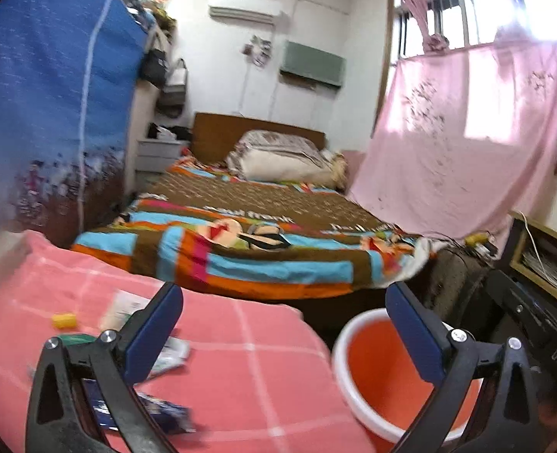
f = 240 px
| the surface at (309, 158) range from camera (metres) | 2.0 |
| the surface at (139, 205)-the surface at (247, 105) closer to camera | surface at (139, 205) |
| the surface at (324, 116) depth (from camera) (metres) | 2.4 |
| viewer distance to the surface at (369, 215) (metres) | 1.4 |
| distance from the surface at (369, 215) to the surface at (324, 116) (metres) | 1.6 |
